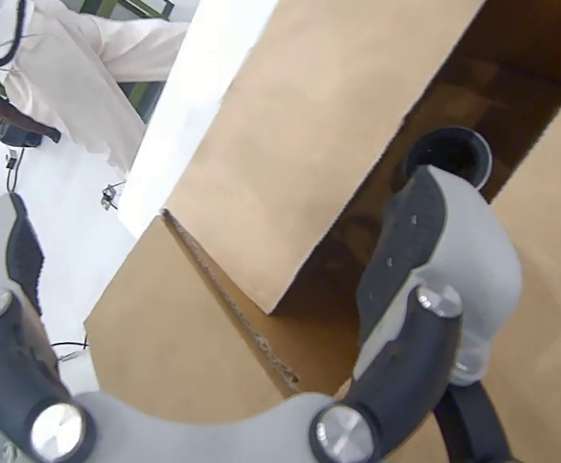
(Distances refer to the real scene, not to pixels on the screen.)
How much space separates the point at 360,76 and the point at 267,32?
0.086 meters

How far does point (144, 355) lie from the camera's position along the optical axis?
0.254 metres

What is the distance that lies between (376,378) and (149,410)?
0.703ft

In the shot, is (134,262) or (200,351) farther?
(134,262)

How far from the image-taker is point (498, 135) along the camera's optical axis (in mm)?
289

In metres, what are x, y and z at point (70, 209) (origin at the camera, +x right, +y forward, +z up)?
(-1.317, 2.169, 0.120)

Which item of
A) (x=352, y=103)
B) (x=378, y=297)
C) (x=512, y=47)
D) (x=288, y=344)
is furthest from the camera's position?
(x=512, y=47)

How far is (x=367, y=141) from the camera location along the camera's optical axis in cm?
18.0

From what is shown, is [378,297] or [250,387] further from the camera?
[250,387]

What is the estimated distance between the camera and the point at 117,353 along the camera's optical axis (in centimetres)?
26.9

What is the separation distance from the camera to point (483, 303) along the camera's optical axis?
8.2 cm

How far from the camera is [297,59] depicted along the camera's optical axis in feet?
0.700

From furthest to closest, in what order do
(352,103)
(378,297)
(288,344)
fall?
(288,344), (352,103), (378,297)

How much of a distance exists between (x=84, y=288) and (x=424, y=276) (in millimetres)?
2091

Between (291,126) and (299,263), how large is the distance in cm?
7.6

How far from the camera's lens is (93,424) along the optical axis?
5.8 centimetres

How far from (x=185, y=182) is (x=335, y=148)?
0.126 m

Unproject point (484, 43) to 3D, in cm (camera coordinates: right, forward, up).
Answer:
(14.5, 26.8, 13.3)

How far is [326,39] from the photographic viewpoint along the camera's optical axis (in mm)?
202

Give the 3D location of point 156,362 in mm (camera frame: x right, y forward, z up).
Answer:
(-83, 247, -85)

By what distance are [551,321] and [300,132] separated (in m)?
0.134

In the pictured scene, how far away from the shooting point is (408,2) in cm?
17.4

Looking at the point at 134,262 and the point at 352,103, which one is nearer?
the point at 352,103
